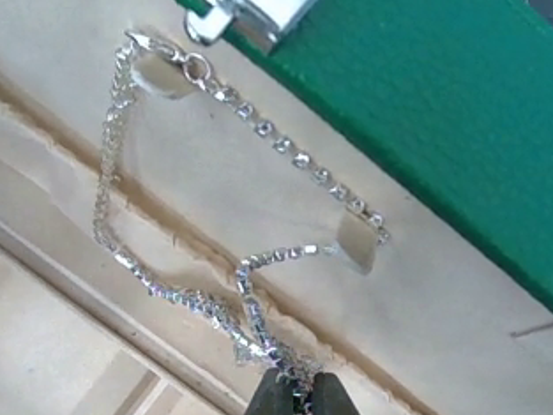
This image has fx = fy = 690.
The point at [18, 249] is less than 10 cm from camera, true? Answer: nope
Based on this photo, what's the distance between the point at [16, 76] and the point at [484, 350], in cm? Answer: The direct distance between the point at [16, 76] and the point at [484, 350] works out to 12.2 cm.
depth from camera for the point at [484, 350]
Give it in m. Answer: The point at [484, 350] appears at a camera distance of 0.136 m.
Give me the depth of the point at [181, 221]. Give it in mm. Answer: The point at [181, 221] appears at a camera distance of 180 mm.
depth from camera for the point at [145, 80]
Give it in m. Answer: Relative to the camera, the point at [145, 80] sits at a depth of 0.128 m.
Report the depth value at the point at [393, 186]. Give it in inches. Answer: The point at [393, 186] sits 4.3 in from the camera.
